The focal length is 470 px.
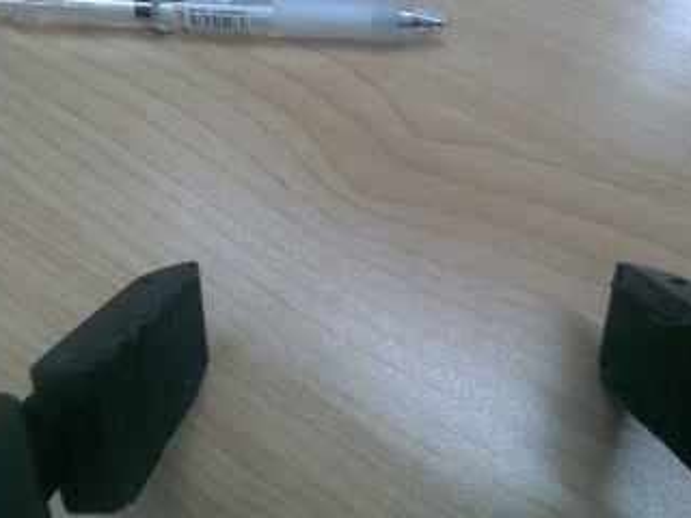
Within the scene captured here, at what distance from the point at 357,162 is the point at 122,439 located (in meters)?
0.09

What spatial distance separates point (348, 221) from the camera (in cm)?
11.7

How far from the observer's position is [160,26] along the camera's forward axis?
150 millimetres

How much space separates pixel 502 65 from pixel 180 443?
13.4 cm

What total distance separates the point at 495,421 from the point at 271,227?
0.07 meters

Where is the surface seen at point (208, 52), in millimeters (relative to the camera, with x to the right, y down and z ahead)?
(-43, -65, 148)

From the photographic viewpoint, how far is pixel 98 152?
0.429 ft

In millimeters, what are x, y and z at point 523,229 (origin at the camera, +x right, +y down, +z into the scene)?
(44, -7, 115)

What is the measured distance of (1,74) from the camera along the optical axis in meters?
0.15

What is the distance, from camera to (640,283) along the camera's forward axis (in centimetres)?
7.7

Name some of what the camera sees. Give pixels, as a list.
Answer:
- clear pen [217, 18]

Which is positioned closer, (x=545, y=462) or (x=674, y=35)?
(x=545, y=462)

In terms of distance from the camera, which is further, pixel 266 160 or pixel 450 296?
pixel 266 160

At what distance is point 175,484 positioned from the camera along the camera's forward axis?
0.09 metres

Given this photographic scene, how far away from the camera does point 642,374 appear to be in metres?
0.08

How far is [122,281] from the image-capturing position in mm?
112

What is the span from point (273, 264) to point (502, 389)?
58 mm
